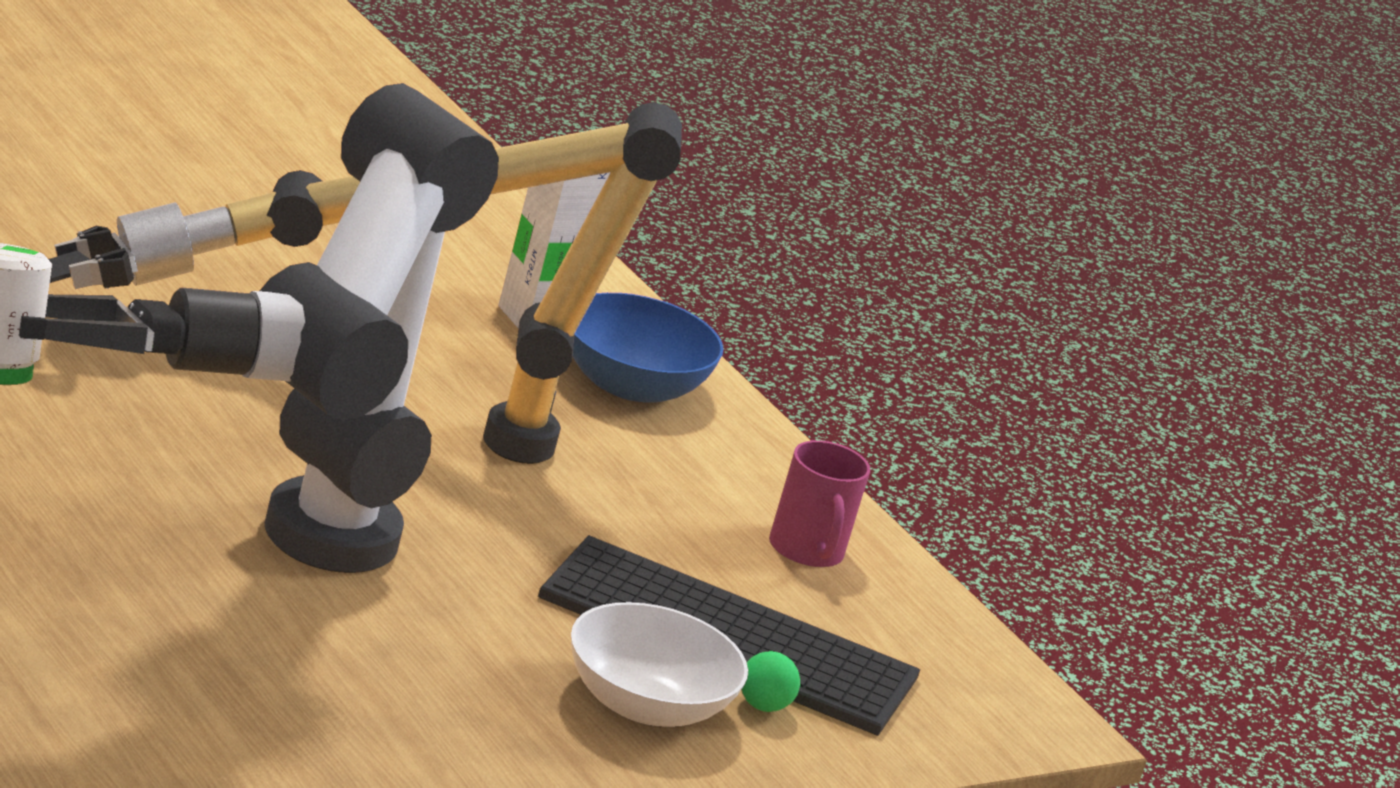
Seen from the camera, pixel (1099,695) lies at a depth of 5.93 m.
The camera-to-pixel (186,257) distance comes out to 4.15 m.
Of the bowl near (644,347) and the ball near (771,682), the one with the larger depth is the bowl.
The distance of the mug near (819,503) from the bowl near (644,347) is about 0.41 m.
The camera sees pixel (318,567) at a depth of 3.92 m.
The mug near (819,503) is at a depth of 4.13 m.
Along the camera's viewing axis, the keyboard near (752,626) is 3.99 m out.
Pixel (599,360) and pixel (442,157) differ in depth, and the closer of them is pixel (442,157).
